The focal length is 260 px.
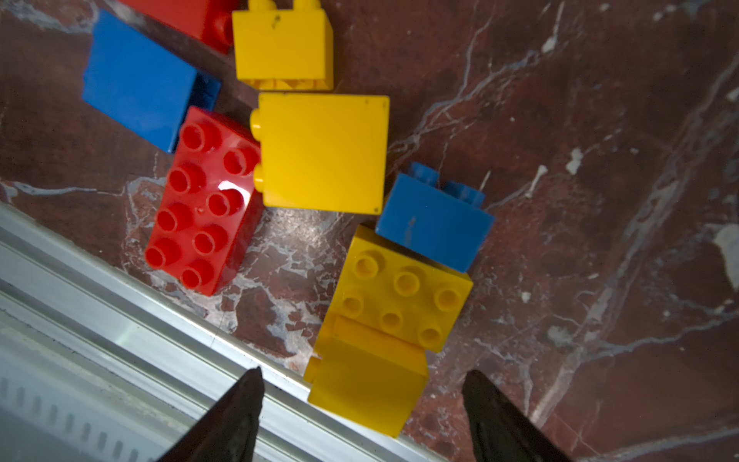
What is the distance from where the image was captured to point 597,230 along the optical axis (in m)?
0.106

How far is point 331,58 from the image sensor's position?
9.7cm

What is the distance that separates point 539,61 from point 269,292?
144 millimetres

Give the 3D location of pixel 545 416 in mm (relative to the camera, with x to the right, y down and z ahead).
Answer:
(93, 87, 130)

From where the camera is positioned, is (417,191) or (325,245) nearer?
(417,191)

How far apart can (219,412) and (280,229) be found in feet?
0.223

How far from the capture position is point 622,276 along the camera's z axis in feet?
0.360

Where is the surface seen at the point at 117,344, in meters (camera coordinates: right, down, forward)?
(-0.136, 0.059, 0.146)

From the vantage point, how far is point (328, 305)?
12.7 cm

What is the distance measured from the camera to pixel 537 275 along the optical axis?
11.3 centimetres

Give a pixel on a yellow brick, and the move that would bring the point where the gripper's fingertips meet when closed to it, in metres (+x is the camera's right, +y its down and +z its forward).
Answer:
[368, 384], offset (0.004, 0.003, 0.003)

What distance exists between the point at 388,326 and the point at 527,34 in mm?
112

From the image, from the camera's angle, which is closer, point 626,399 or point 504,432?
point 504,432

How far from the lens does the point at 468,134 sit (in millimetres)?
102

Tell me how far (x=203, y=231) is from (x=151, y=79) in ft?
0.178

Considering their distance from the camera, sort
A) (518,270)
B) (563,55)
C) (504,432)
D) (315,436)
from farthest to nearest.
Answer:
(315,436)
(518,270)
(563,55)
(504,432)

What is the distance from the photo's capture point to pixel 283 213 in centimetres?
11.8

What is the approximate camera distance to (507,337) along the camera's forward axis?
122 millimetres
